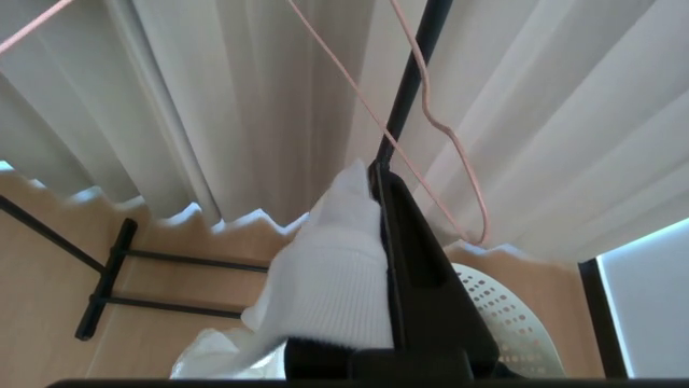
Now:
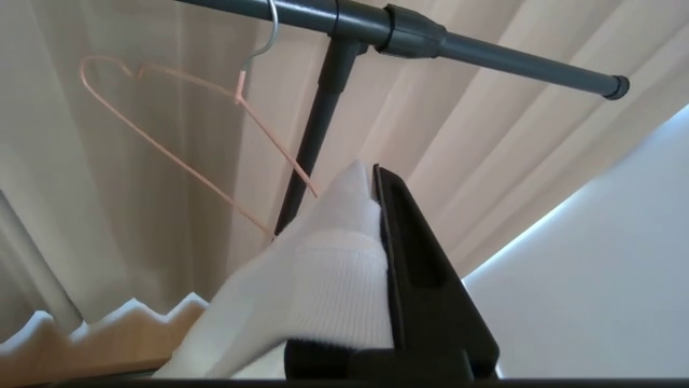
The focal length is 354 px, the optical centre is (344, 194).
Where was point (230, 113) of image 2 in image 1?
[359, 20]
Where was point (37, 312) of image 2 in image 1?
[192, 202]
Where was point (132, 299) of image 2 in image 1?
[259, 209]
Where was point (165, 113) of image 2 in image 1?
[297, 19]
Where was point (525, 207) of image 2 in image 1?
out of view
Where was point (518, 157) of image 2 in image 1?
out of view
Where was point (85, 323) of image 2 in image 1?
[223, 221]
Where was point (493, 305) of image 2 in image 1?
[636, 295]
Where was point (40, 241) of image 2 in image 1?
[193, 138]
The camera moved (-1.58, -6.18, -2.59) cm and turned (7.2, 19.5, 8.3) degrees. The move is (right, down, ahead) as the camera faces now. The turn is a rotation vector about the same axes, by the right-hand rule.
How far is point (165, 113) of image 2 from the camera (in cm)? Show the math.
In image 1: (297, 19)
Lens distortion: small
With the camera's turn undone = (297, 19) rotated by (-7.2, -19.5, -8.3) degrees = (145, 72)
Parallax in y = 72 − 113 = -41 px
Pixels from centre = 72 − 194 = -122 px
Depth = (focal length × move down − pixels from centre × move ahead) ÷ parallax = (354 × (-6.18) − (-122) × (-2.59)) ÷ (-41) = (-2187.72 − 315.98) ÷ (-41) = -2503.7 ÷ (-41) = 61.1 cm
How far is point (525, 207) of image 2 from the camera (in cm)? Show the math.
In image 1: out of view, so can't triangulate
Depth by eye ≈ 110.6 cm
